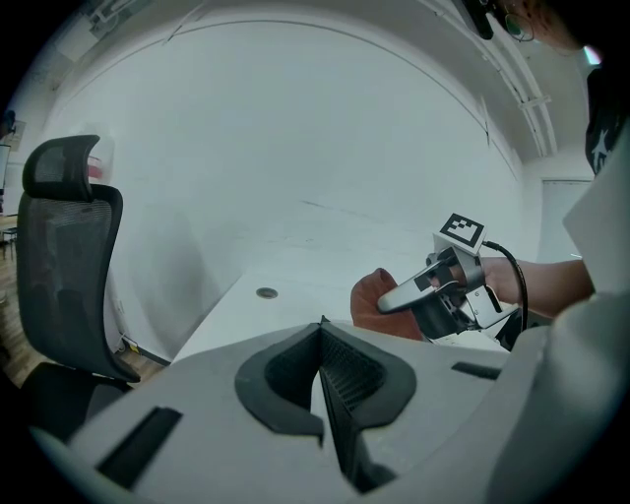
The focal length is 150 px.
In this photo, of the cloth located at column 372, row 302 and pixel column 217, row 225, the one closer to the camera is the cloth located at column 372, row 302.
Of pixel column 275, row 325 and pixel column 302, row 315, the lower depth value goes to pixel column 275, row 325.
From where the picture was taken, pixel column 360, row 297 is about 21.4 cm away.
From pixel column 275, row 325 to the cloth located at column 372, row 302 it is 23.4 cm.
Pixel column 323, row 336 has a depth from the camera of 9.7 cm.
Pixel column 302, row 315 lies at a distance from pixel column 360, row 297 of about 22.3 cm.
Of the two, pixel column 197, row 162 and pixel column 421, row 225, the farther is pixel column 421, row 225.
